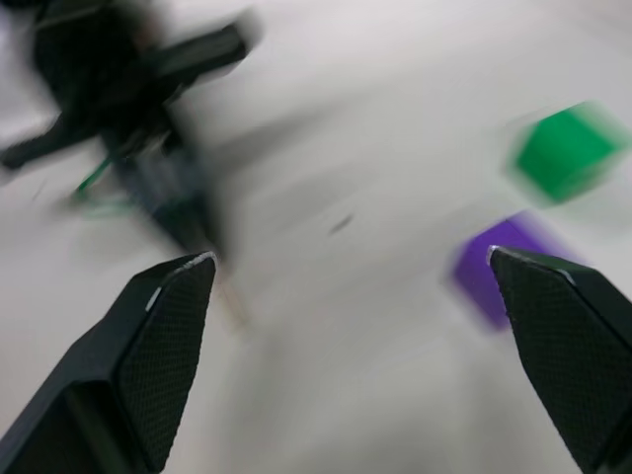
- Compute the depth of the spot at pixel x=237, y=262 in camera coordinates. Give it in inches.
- The camera is 6.7 inches from the spot at pixel x=237, y=262.
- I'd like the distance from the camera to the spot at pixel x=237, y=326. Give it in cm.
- Estimated at 15.0 centimetres.
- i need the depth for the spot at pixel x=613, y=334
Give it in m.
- Approximately 0.061 metres.
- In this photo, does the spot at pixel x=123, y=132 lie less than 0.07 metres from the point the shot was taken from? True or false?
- false
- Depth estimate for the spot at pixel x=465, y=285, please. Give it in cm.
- About 15.2 centimetres.
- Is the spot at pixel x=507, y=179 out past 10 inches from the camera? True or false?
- false
